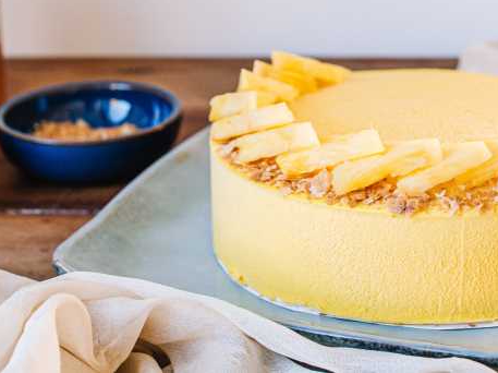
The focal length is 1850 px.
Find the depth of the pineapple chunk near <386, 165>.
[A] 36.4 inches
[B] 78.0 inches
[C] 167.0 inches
A
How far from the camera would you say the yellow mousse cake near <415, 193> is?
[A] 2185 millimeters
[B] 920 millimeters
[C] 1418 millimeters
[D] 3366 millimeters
B
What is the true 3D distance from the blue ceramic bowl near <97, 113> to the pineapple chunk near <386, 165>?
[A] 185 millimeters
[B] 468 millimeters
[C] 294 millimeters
C
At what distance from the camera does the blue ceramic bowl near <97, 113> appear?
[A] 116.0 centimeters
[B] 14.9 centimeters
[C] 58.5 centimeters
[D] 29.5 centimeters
A
